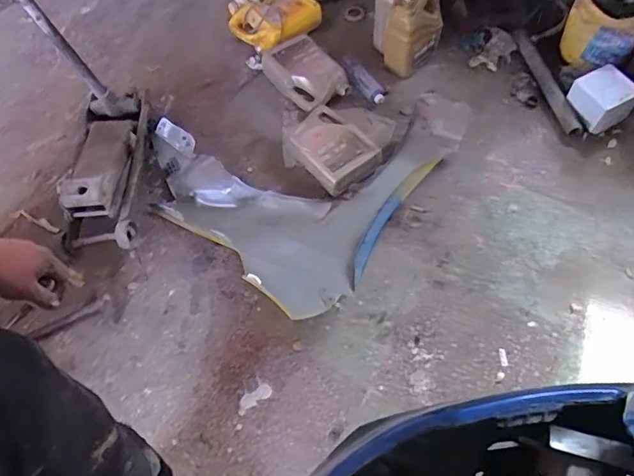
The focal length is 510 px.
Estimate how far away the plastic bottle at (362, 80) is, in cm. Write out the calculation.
Edges: (342, 58), (383, 102)
True span ≈ 21.8 cm
Span in pixels = sqrt((383 - 342)^2 + (102 - 58)^2) = 60 px
Depth = focal length * true span / span in pixels = 510 * 21.8 / 60 = 185.3 cm
